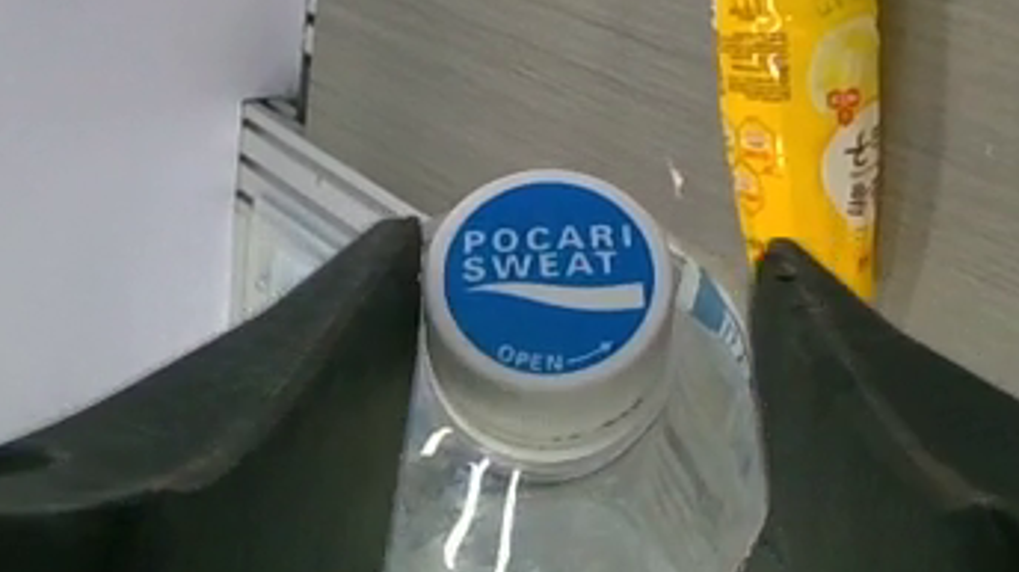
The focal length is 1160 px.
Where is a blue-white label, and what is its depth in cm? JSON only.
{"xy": [555, 268], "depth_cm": 13.6}
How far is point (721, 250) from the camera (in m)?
0.575
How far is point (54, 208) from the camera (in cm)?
78.1
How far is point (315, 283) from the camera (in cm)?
12.0
